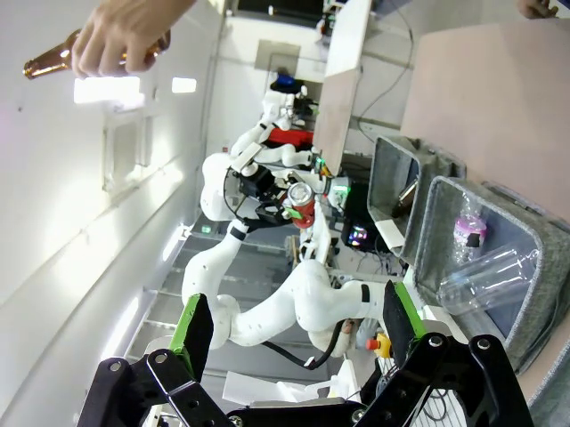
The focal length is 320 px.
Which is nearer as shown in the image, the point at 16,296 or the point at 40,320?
the point at 16,296

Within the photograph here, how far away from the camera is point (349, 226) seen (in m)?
2.588

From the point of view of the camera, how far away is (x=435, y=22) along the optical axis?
6.740ft

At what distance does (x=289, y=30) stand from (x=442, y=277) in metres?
5.835

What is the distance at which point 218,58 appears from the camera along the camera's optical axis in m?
5.271

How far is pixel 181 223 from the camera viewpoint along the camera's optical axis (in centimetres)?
504.6

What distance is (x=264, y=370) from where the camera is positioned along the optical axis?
338.6 centimetres

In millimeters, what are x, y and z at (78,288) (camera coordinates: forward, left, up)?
(2172, 1642, -545)

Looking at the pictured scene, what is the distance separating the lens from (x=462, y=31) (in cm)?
58.1

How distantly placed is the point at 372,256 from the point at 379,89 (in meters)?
1.530

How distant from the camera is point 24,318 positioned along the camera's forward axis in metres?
1.474

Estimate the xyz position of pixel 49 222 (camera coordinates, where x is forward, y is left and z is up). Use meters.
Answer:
(1.759, 1.575, -0.018)

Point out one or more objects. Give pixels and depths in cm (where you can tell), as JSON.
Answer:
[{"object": "basket", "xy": [427, 233], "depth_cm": 54.0}, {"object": "red can", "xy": [308, 210]}, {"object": "clear bottle", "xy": [485, 271]}, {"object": "brown bottle", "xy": [44, 60]}]

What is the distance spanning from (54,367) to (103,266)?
1074mm

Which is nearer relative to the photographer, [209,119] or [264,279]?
[264,279]

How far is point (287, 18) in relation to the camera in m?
5.113

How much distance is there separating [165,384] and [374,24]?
2.138 meters

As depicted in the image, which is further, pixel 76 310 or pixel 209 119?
pixel 209 119
